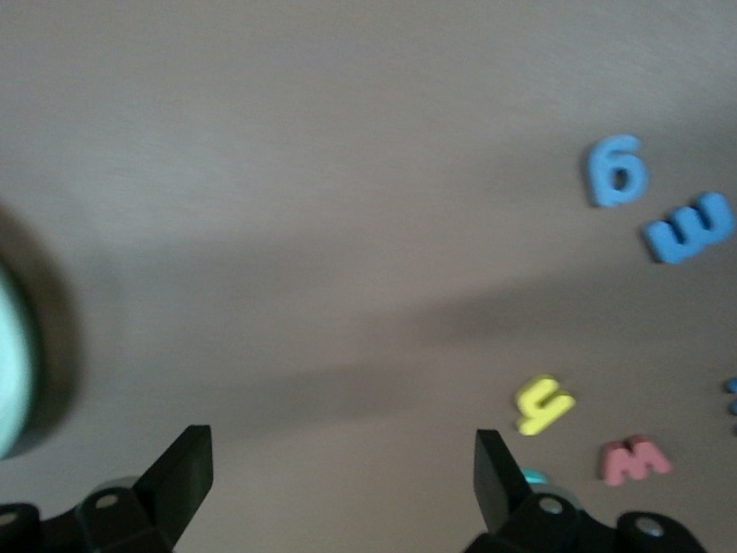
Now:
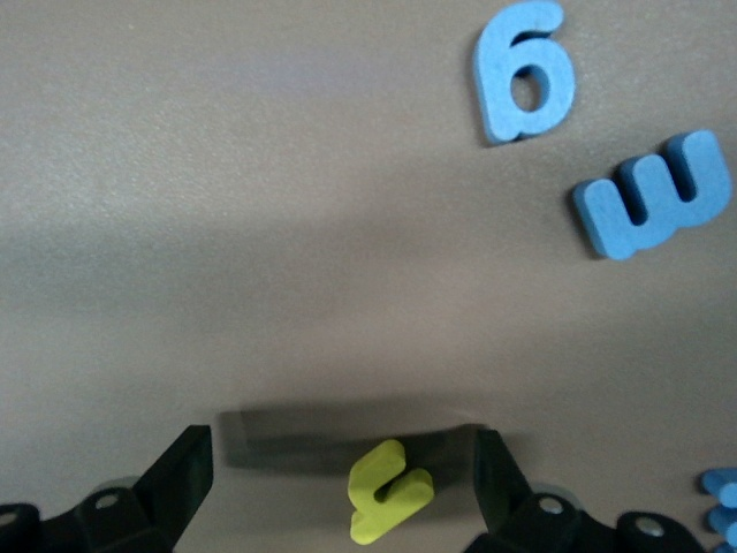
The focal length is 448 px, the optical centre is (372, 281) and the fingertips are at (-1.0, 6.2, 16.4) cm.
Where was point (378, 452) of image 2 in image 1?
[536, 380]
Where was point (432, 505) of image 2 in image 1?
[576, 407]
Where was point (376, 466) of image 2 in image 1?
[537, 388]
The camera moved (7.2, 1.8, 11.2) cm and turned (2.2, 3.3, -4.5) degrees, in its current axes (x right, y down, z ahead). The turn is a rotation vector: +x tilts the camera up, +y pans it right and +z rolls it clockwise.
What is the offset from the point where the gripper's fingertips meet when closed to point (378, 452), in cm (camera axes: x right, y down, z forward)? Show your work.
In image 1: (536, 380)
Lens distortion: small
Corrected for the turn = (536, 380) rotated by (-2.2, -3.3, 4.5) degrees = (500, 408)
Shift in x = 500 − 378 = 122 px
Pixels from centre = 500 − 372 = 128 px
Depth = (focal length × move right − pixels from centre × move ahead) / shift = (448 × 7.2 − 128 × 11.2) / 122 = (3225.6 − 1433.6) / 122 = 1792 / 122 = 14.7 cm
Right of the camera = (x − centre x) × depth / focal length = (378 − 372) × 14.7 / 448 = 0.2 cm
Down from the camera = (y − centre y) × depth / focal length = (452 − 281) × 14.7 / 448 = 5.6 cm
From the fingertips = (right, down, depth) − fingertips = (0.2, 5.6, 14.7) − (-1.0, 6.2, 16.4) = (1.2, -0.6, -1.7) cm
Between the fingers? yes
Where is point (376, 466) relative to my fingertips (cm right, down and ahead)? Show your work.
In image 1: (537, 388)
Lens distortion: small
Corrected for the turn = (537, 388) rotated by (-2.2, -3.3, 4.5) degrees = (500, 416)
Shift in x = 500 − 376 = 124 px
Pixels from centre = 500 − 372 = 128 px
Depth = (focal length × move right − pixels from centre × move ahead) / shift = (448 × 7.2 − 128 × 11.2) / 124 = (3225.6 − 1433.6) / 124 = 1792 / 124 = 14.5 cm
Right of the camera = (x − centre x) × depth / focal length = (376 − 372) × 14.5 / 448 = 0.1 cm
Down from the camera = (y − centre y) × depth / focal length = (466 − 281) × 14.5 / 448 = 6.0 cm
From the fingertips = (right, down, depth) − fingertips = (0.1, 6.0, 14.5) − (-1.0, 6.2, 16.4) = (1.1, -0.2, -1.9) cm
Between the fingers? yes
